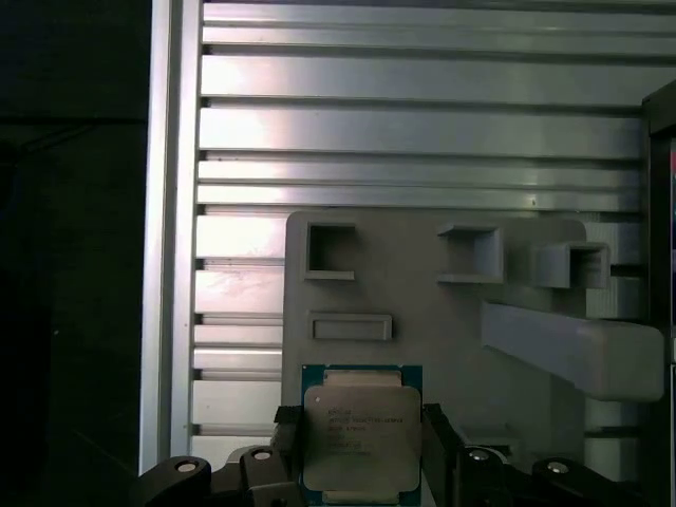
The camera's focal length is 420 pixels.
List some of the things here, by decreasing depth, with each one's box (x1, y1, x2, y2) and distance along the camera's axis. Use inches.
gray plastic block: [282, 208, 586, 468]; 11.8 in
gray plastic block: [308, 313, 392, 341]; 11.3 in
gray plastic block: [437, 223, 504, 284]; 11.2 in
gray plastic block: [533, 242, 609, 288]; 10.3 in
gray plastic block: [482, 302, 664, 401]; 6.3 in

